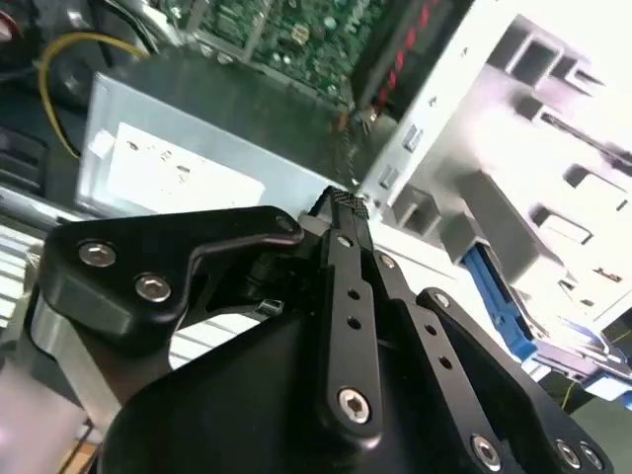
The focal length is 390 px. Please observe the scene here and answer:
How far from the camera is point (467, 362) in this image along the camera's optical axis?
102 millimetres

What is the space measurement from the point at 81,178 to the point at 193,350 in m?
0.350

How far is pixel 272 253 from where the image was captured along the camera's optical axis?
106 millimetres

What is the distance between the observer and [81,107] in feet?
1.113

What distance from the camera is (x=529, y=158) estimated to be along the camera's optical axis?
35.4 cm

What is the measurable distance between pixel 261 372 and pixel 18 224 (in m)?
0.217

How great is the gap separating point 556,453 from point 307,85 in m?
0.297

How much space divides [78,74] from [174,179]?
19.7 centimetres

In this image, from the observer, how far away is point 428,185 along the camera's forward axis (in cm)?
37.5

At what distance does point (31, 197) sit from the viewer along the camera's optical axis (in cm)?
21.3

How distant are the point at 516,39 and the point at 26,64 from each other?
14.43 inches

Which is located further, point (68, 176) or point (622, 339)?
point (622, 339)

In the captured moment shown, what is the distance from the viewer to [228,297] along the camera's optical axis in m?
0.106

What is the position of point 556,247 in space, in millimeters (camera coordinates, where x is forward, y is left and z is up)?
(401, -250, -13)

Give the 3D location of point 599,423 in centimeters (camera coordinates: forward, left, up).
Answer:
(169.0, -124.7, -82.0)

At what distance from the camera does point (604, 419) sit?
1.672 metres

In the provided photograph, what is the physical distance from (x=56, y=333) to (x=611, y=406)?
2193mm

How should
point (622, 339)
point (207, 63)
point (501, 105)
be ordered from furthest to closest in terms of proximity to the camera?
point (622, 339) → point (501, 105) → point (207, 63)

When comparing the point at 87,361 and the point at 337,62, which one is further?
the point at 337,62

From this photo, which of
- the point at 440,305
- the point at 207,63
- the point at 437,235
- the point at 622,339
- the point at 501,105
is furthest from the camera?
the point at 622,339

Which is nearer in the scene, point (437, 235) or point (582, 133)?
point (582, 133)

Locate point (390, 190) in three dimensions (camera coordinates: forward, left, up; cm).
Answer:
(19.6, -3.8, 2.2)

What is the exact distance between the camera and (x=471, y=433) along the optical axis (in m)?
0.068
